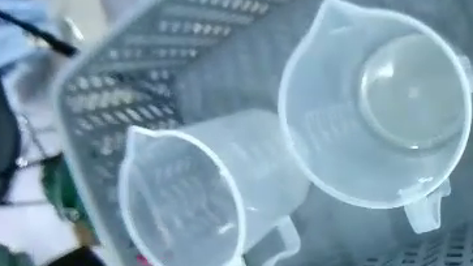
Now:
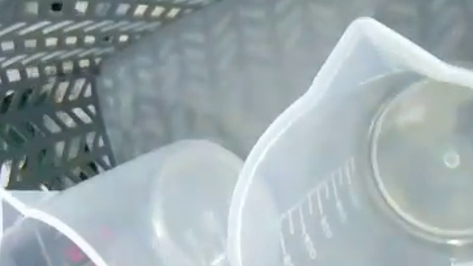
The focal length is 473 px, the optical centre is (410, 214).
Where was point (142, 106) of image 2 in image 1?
[209, 97]
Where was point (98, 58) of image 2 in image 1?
[174, 70]
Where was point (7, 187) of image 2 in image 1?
[122, 150]
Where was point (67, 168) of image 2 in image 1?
hidden
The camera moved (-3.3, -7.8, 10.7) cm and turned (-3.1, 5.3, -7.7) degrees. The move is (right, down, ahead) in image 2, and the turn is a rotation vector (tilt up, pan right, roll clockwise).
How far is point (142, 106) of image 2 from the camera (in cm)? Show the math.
Same point in image 1: (209, 97)
Lens distortion: too large to triangulate
Estimated depth ≈ 22.9 cm
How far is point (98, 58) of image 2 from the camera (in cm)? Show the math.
Same point in image 1: (174, 70)
Lens distortion: too large to triangulate
Estimated depth ≈ 21.4 cm
